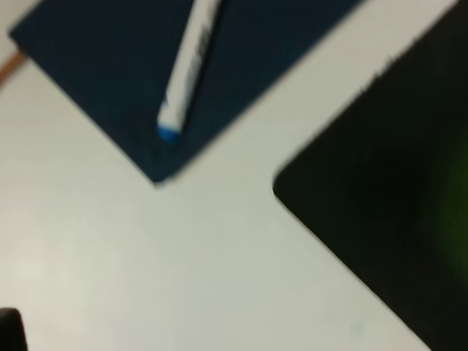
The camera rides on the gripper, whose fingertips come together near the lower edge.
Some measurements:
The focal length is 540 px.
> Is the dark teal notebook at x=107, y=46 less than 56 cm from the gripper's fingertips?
Yes.
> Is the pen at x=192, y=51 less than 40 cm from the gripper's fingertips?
Yes.
